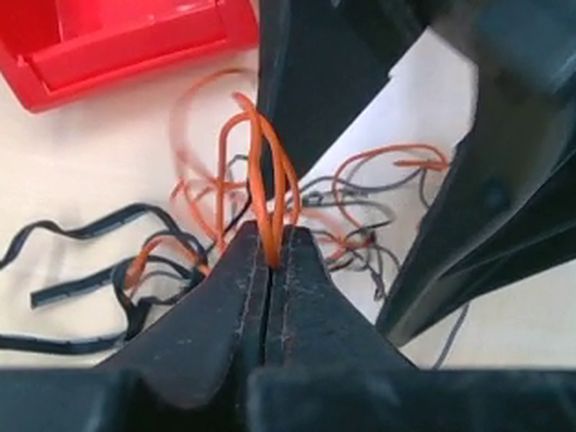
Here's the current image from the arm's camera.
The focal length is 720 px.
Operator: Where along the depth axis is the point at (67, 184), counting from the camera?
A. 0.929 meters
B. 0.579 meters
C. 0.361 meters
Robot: C.
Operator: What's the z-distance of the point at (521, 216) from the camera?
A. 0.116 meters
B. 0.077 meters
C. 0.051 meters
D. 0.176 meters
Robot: D.
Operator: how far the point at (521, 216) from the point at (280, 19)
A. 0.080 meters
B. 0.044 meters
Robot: A.
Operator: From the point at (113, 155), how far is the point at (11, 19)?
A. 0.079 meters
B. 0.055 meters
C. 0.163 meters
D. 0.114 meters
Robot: A.
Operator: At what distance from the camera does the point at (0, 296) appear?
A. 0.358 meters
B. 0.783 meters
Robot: A.
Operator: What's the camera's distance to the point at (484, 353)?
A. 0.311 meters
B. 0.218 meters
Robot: A.
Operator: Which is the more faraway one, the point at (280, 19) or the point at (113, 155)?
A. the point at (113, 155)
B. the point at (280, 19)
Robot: A.
